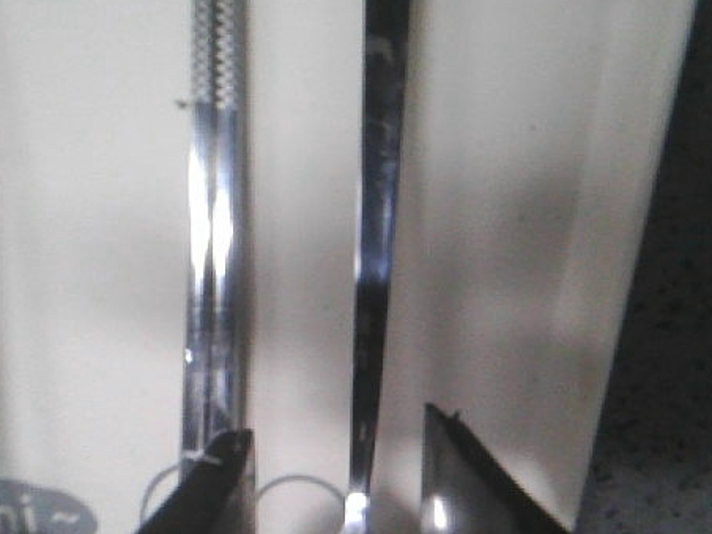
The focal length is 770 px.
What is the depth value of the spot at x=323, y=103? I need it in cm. 14
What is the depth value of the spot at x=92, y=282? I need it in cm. 15
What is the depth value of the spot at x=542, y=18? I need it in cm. 13
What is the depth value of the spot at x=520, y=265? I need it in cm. 14
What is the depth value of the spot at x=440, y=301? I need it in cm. 15
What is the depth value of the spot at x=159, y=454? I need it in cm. 16
